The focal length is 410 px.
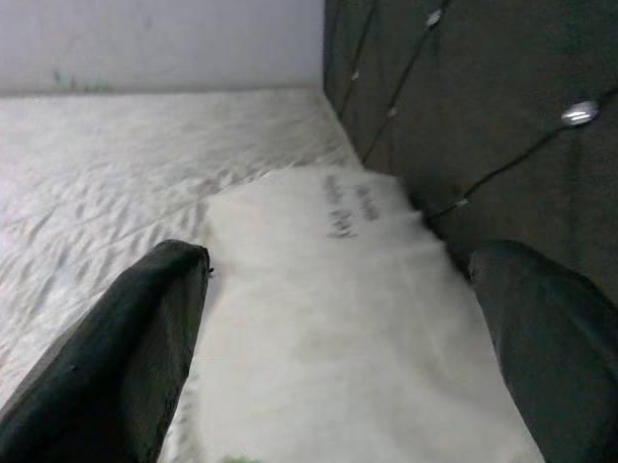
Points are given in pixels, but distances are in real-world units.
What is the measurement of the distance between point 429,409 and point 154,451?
0.895ft

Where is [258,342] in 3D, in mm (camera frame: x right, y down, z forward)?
(-44, 96, 357)

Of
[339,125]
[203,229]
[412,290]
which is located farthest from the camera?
[339,125]

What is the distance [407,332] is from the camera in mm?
353

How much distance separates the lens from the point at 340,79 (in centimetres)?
103.6

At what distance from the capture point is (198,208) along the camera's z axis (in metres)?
0.780

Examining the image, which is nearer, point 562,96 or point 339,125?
point 562,96

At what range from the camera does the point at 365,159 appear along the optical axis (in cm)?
87.4

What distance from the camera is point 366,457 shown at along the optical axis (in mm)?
288

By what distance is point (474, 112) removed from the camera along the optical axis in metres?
0.447

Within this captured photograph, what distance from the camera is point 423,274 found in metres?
0.415

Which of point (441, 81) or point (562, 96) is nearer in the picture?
point (562, 96)

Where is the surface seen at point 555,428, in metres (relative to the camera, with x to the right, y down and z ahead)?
(0.044, 0.035, 0.073)

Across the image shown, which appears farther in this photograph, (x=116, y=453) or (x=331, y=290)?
(x=331, y=290)

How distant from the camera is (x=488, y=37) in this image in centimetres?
41.2

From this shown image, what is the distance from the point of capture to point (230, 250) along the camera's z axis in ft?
1.581

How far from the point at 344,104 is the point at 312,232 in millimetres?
642

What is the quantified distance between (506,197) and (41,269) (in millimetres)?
664

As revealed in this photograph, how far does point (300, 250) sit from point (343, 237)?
2.00 inches

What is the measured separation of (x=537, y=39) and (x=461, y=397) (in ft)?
0.982

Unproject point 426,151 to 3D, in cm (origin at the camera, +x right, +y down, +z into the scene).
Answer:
(16.3, -11.2, 57.4)

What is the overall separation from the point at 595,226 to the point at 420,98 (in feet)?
1.105

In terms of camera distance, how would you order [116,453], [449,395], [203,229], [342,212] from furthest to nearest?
[203,229]
[342,212]
[449,395]
[116,453]
